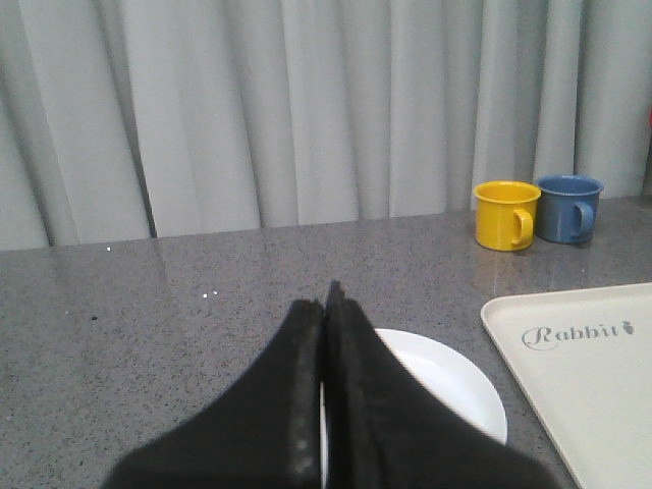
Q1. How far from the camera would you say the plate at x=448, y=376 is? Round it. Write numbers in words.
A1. Forty centimetres

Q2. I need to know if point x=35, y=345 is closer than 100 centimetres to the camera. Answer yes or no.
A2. Yes

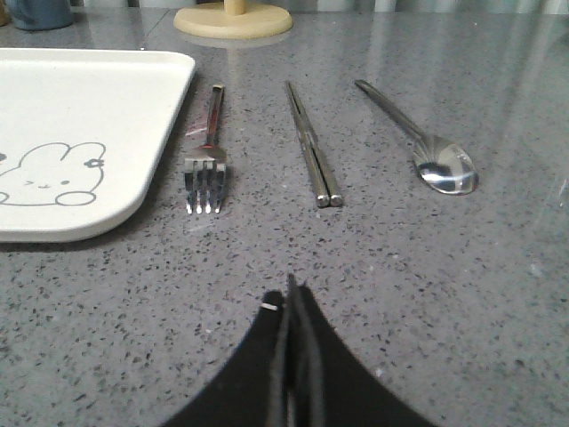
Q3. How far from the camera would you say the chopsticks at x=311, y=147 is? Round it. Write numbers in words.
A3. Twenty-nine centimetres

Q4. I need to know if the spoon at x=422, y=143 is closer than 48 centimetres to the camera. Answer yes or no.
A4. Yes

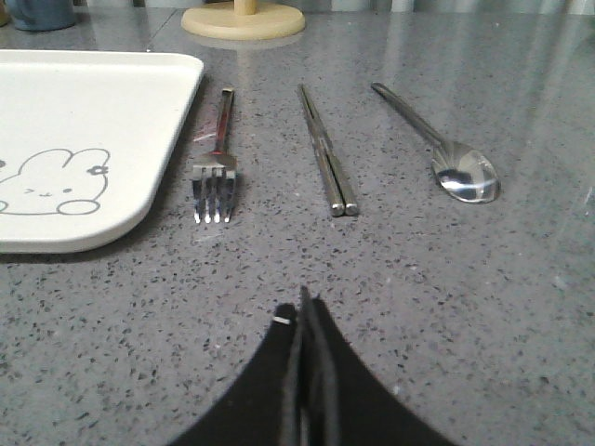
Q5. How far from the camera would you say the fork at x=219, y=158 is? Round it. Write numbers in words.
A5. Twenty-five centimetres

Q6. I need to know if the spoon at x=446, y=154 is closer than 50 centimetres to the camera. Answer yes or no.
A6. Yes

